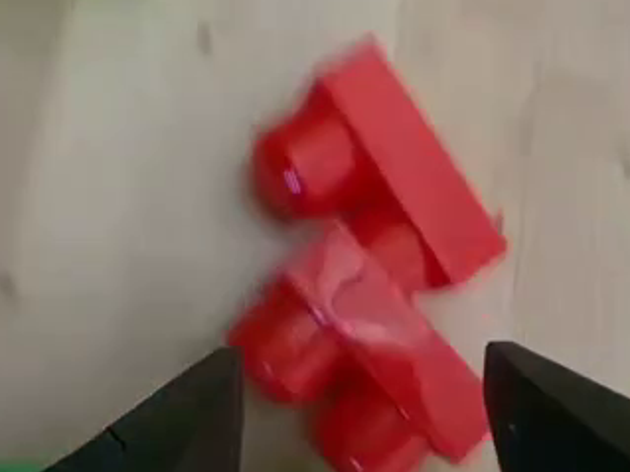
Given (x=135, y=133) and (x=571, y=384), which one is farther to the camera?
(x=135, y=133)

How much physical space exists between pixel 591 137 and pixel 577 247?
3.7cm

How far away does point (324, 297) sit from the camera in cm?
14.3

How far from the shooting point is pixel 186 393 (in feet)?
0.276

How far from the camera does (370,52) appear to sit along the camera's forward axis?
0.156 meters

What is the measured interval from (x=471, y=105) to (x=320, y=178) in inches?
2.75

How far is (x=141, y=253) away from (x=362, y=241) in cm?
5.8

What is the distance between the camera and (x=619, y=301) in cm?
19.7

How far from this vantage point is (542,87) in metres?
0.204

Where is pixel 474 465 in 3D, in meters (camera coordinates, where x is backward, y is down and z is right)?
(-0.176, 0.064, 0.044)

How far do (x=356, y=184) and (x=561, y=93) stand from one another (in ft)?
0.298

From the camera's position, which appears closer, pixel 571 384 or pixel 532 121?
pixel 571 384

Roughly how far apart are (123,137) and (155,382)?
0.211 ft

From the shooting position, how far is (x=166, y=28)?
0.176m

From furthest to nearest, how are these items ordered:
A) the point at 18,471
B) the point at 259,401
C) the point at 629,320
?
the point at 629,320 > the point at 259,401 > the point at 18,471

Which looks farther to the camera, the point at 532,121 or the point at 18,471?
the point at 532,121

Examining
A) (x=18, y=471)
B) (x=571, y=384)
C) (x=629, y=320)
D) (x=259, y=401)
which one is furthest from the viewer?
(x=629, y=320)

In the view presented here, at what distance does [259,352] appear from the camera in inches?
5.69

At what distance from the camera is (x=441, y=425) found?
0.482 ft

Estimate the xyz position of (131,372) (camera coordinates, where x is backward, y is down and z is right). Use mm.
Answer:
(-157, 34, -46)

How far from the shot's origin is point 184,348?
0.530ft

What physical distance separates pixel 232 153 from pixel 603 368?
12.7 cm

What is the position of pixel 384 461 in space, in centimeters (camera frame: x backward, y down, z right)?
(-14.7, 5.2, 1.6)
